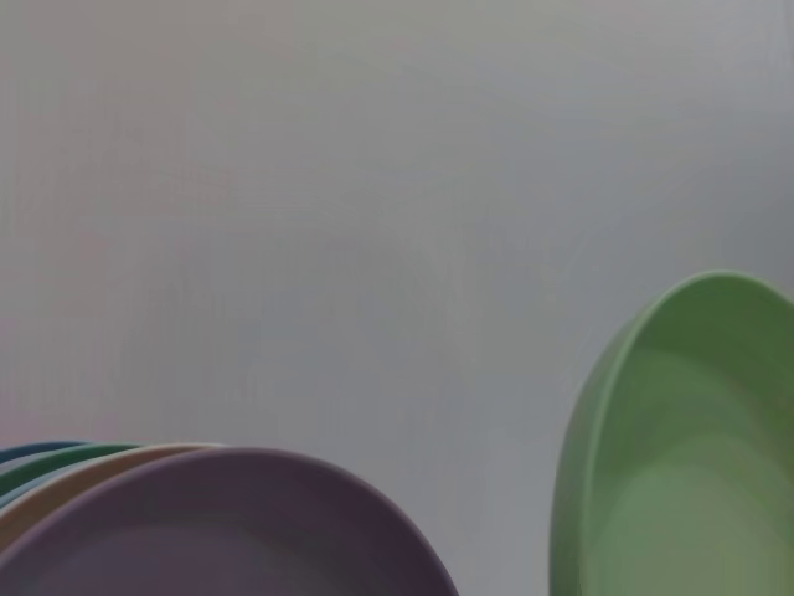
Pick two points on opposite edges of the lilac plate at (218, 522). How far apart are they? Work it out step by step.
True span ≈ 13.0 cm
Edge pixels: (40, 522), (410, 522)
Apparent span = 410 − 40 = 370 px
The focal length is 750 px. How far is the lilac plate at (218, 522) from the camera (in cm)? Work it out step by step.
Distance = focal length × true span / apparent span = 750 × 13.0 / 370 = 26.4 cm
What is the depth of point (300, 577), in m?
0.285
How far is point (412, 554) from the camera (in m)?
0.292
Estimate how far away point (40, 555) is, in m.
0.217
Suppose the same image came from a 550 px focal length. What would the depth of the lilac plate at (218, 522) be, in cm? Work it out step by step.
Distance = focal length × true span / apparent span = 550 × 13.0 / 370 = 19.3 cm
